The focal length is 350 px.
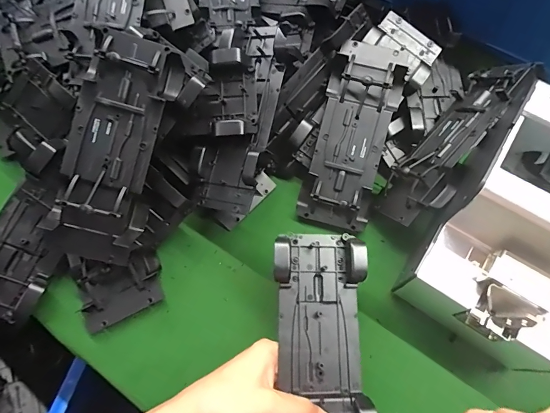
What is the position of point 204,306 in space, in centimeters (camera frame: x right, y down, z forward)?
(-6.9, 9.9, 36.2)

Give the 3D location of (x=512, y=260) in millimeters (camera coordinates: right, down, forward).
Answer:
(178, 40, 253)

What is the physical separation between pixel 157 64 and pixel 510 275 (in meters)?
0.328

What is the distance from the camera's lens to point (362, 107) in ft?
1.187

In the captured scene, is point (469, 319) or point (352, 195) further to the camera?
point (352, 195)

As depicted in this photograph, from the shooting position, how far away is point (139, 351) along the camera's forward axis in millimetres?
352

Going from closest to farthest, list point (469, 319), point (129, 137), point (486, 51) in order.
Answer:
1. point (469, 319)
2. point (129, 137)
3. point (486, 51)

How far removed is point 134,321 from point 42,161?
168mm

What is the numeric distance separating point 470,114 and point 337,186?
0.149 m

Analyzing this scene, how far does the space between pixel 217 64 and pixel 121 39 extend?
0.268ft

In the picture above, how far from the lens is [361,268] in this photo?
297mm

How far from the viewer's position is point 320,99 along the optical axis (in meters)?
0.394

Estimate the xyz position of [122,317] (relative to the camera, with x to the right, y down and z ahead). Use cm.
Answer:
(-14.1, 10.3, 34.6)

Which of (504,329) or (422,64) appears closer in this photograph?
(504,329)

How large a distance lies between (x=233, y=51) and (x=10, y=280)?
0.302 metres

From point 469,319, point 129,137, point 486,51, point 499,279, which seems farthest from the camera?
point 486,51

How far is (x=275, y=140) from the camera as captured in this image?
392mm

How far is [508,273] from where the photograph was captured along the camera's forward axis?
9.91 inches

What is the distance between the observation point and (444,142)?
339 mm

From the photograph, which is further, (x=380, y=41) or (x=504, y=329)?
(x=380, y=41)

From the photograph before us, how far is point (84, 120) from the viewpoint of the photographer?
12.28 inches

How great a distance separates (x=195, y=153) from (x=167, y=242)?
10.0cm

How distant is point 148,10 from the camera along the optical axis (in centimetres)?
35.2
